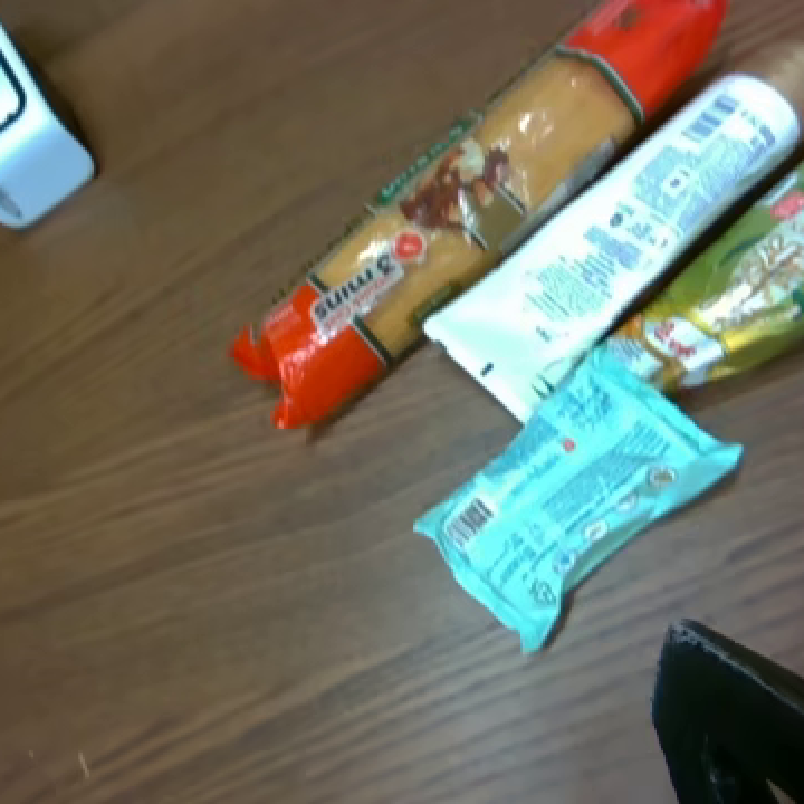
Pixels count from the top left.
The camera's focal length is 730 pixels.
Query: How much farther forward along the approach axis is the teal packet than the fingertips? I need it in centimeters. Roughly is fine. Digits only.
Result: 21
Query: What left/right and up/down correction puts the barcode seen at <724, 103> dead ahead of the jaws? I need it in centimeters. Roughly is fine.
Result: right by 20 / up by 6
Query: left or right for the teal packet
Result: right
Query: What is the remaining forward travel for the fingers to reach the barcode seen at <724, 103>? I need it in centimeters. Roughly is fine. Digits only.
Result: 29
